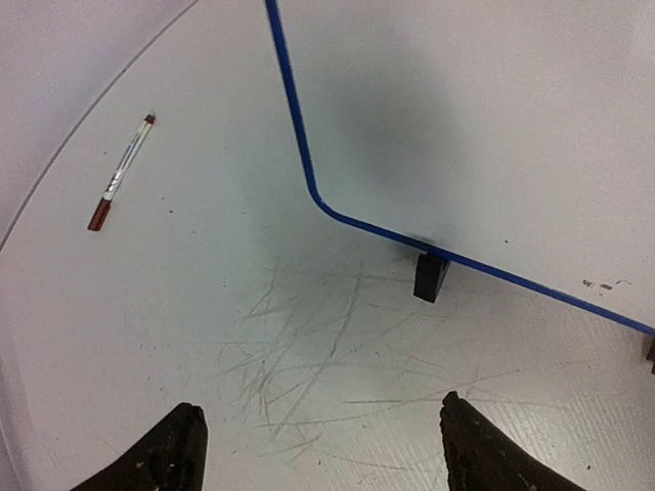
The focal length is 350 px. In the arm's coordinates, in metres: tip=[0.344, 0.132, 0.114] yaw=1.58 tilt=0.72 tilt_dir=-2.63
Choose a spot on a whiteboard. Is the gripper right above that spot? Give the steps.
Whiteboard: at (478, 132)
Going straight down, the gripper lands at: (401, 357)
Offset right in the image ≈ 0.049 m
Offset up in the image ≈ 0.097 m
Image right, in the arm's axes = (cos(yaw), sin(yaw)) = (cos(1.58), sin(1.58)) = (-0.009, 1.000)
Image up, in the arm's axes = (-sin(yaw), cos(yaw)) = (-1.000, -0.009)
Move = offset right × image right + offset up × image up = 0.049 × (-0.009, 1.000) + 0.097 × (-1.000, -0.009) = (-0.097, 0.048) m
Target = tip + move = (0.344, 0.132) + (-0.097, 0.048) = (0.247, 0.180) m
Length of the move = √((-0.097)² + 0.048²) = 0.108 m
Lined up (within 0.02 m)? 0.108 ≥ 0.02, so no
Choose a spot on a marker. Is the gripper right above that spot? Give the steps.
Marker: at (100, 214)
Going straight down, the gripper lands at: (401, 357)
Offset right in the image ≈ -0.306 m
Offset up in the image ≈ 0.123 m
Image right, in the arm's axes = (cos(yaw), sin(yaw)) = (cos(1.58), sin(1.58)) = (-0.009, 1.000)
Image up, in the arm's axes = (-sin(yaw), cos(yaw)) = (-1.000, -0.009)
Move = offset right × image right + offset up × image up = -0.306 × (-0.009, 1.000) + 0.123 × (-1.000, -0.009) = (-0.120, -0.307) m
Target = tip + move = (0.344, 0.132) + (-0.120, -0.307) = (0.224, -0.175) m
Length of the move = √((-0.120)² + (-0.307)²) = 0.330 m
Lined up (within 0.02 m)? 0.330 ≥ 0.02, so no
